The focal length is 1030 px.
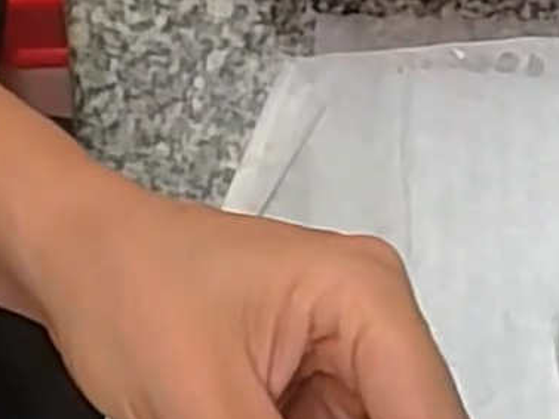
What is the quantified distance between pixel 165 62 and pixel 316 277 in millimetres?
185

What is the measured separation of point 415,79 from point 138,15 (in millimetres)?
100

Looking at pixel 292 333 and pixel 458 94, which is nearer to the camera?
pixel 292 333

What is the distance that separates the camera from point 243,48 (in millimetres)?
363

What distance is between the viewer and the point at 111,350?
0.669 ft

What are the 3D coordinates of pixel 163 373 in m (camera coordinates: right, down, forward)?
(-0.021, 0.031, 0.197)

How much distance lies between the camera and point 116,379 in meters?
0.202

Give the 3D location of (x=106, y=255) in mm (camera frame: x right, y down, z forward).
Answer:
(-34, 9, 211)

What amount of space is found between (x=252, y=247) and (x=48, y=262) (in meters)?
0.045

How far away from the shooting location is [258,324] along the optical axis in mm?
198

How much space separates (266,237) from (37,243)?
50 mm

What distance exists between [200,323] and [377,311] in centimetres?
3.4

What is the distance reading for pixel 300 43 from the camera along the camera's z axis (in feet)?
1.186

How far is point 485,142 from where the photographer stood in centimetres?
34.2

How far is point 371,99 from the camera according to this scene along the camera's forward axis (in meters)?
0.348

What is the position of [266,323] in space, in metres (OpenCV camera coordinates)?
(-0.002, 0.022, 0.198)

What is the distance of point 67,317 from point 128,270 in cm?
1.6

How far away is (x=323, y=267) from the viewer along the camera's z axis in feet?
0.649

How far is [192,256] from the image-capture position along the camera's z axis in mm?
204
